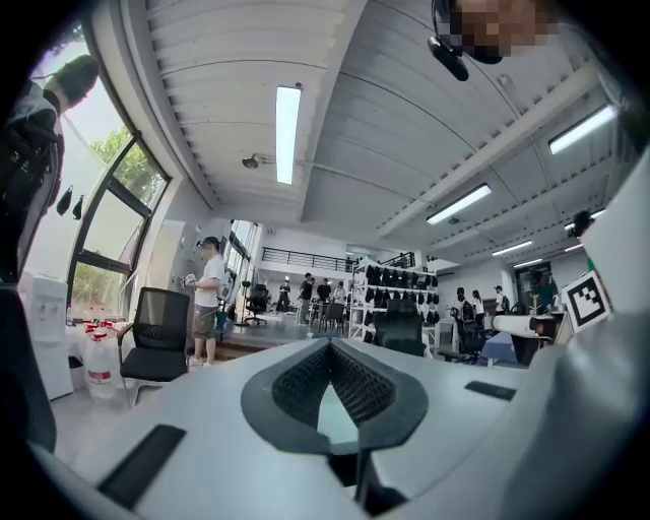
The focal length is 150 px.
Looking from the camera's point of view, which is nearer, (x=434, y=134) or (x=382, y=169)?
(x=434, y=134)

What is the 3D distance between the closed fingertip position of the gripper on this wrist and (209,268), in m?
2.019

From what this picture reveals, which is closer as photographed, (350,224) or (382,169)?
(382,169)

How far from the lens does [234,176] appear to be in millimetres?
2210

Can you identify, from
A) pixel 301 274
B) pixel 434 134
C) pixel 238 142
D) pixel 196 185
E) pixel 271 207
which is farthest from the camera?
pixel 301 274

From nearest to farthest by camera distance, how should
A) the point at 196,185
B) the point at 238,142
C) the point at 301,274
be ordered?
the point at 238,142
the point at 196,185
the point at 301,274

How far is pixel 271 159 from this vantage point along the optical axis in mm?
1915

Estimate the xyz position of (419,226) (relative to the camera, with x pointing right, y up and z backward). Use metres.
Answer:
(2.142, 0.804, -3.220)

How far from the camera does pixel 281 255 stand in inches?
187.21

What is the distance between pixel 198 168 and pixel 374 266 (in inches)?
143.56

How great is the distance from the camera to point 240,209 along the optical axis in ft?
10.110

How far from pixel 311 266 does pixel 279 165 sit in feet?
11.487

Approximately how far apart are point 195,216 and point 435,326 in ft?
18.651

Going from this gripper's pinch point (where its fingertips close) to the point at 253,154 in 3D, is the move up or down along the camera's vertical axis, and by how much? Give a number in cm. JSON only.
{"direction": "up", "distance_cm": 136.9}

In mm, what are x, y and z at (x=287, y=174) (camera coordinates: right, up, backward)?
(-497, 1089, -1730)

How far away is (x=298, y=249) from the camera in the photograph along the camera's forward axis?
4891 mm

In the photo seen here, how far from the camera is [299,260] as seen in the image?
4.810 meters

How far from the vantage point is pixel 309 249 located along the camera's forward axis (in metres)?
4.945

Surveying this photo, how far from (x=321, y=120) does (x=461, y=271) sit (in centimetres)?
581.5

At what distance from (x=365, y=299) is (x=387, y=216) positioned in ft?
5.910

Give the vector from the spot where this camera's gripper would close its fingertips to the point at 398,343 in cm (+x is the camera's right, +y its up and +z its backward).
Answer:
(61.3, -67.1, -107.5)

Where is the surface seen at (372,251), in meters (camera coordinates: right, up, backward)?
(1.640, 0.373, -5.537)

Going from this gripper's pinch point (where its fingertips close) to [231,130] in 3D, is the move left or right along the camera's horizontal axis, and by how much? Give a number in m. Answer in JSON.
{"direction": "left", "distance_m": 1.227}

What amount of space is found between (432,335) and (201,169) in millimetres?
5990

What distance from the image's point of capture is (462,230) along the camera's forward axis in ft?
9.815

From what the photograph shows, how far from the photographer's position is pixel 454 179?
1.642 meters
